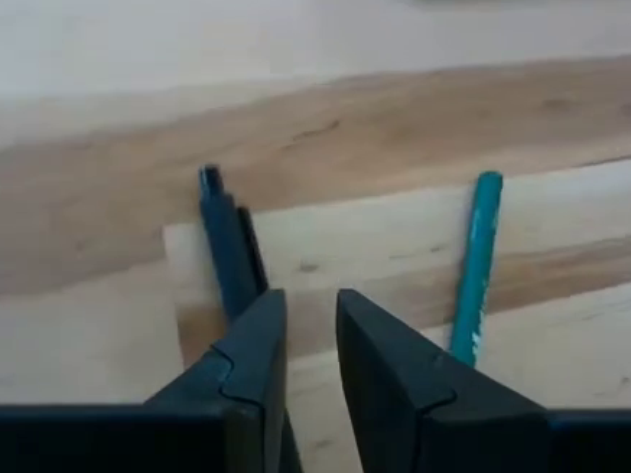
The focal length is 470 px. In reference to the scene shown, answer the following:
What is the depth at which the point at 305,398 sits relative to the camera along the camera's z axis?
5.21 inches

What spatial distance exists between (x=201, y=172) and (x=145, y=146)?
1.8 cm

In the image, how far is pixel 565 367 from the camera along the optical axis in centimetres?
15.9

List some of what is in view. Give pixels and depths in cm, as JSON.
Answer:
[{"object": "dark pen", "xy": [225, 241], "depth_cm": 13.0}, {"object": "green crayon", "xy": [471, 264], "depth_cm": 15.2}]

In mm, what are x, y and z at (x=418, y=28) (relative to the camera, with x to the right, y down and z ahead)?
(36, -75, 170)

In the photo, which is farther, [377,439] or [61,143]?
[61,143]

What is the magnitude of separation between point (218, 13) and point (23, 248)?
0.094 meters

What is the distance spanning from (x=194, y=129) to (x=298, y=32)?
50 mm

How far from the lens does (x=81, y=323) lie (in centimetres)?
11.9

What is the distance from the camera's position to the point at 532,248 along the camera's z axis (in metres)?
0.164

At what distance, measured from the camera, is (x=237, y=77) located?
5.73 inches

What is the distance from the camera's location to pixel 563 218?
0.560ft

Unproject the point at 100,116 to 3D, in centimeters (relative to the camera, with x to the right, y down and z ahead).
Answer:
(-6.3, -3.5, 13.1)

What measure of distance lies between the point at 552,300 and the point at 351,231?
2.87 inches

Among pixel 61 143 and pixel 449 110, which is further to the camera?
pixel 449 110

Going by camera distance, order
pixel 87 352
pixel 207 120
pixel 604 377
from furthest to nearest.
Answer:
pixel 604 377, pixel 207 120, pixel 87 352

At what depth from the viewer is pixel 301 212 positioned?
14.3cm

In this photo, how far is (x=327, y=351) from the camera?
0.137 metres
